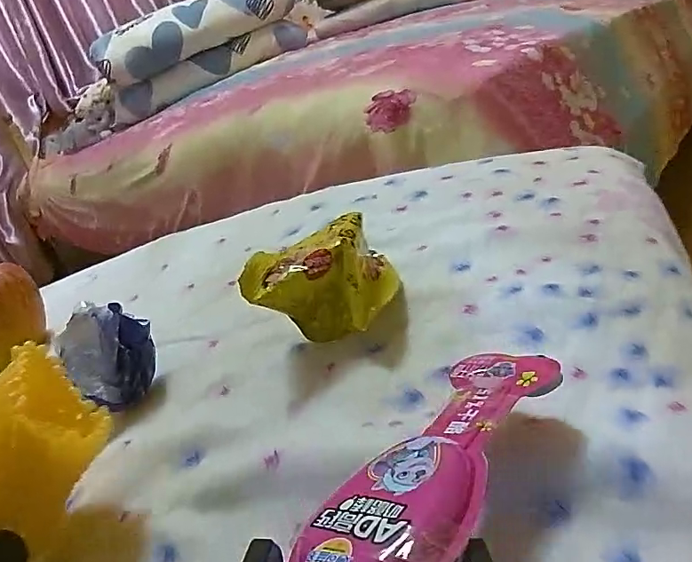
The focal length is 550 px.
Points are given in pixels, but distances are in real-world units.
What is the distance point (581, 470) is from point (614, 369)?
43mm

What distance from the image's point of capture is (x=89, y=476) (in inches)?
8.26

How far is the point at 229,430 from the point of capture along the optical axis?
0.662 ft

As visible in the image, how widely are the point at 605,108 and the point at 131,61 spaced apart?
128.7cm

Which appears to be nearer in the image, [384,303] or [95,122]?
[384,303]

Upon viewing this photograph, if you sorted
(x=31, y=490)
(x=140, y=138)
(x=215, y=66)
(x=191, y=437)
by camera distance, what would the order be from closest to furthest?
(x=31, y=490) < (x=191, y=437) < (x=140, y=138) < (x=215, y=66)

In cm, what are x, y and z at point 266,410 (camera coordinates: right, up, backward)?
(-3.1, -4.9, -20.3)

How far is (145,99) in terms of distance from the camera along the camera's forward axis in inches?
60.35

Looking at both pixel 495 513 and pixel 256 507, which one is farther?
pixel 256 507

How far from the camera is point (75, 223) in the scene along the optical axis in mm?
1348

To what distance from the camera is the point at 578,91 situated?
69.0 cm

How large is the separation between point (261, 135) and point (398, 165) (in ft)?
0.837

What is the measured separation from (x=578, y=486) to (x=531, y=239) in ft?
0.449

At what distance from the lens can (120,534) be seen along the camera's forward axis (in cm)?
17.3

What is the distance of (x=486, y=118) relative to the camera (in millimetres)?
567

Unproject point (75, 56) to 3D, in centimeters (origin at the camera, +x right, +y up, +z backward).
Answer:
(-114.8, 104.8, -205.1)

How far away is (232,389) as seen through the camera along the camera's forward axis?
0.733ft

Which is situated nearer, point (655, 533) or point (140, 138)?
point (655, 533)

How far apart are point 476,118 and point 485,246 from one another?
363 mm

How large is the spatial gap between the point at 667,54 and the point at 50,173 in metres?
1.703

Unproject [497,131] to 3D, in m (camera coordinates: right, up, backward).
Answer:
(0.161, 0.169, -0.571)

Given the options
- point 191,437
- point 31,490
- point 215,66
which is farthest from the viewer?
point 215,66

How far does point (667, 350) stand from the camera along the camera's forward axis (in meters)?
0.159
